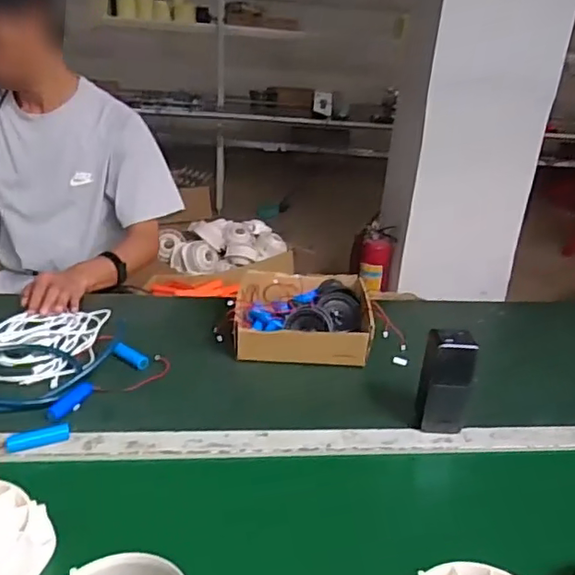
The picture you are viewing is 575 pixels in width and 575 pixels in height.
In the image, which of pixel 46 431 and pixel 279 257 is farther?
pixel 279 257

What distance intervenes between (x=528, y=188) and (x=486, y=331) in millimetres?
829

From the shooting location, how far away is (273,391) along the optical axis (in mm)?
840

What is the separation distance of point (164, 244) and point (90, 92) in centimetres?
99.7

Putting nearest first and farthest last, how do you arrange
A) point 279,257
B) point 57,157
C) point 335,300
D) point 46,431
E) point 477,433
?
1. point 46,431
2. point 477,433
3. point 335,300
4. point 57,157
5. point 279,257

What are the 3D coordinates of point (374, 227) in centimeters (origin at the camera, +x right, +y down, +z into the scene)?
(40.8, -28.0, 270.5)

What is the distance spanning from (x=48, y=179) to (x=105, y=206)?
0.414 ft

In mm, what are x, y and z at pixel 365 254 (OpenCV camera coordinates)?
(363, -154, 2688)

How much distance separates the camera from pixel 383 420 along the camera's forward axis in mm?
851

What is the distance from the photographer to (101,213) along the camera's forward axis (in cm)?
122.6

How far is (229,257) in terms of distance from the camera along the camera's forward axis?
2.238 metres

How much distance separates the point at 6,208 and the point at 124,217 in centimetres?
25.0

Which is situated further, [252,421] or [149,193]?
[149,193]

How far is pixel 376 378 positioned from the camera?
88.9cm

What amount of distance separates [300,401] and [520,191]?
6.391 feet

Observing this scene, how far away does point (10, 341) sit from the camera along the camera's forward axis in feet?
2.787

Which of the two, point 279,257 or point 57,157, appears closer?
point 57,157

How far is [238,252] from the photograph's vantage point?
2.233 metres

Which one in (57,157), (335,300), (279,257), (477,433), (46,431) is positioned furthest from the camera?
(279,257)

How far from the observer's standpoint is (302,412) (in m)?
0.830

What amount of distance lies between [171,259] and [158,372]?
1368 mm

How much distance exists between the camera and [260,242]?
235.6 cm

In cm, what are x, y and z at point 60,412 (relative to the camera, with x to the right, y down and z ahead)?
(-28.1, 15.5, 71.2)
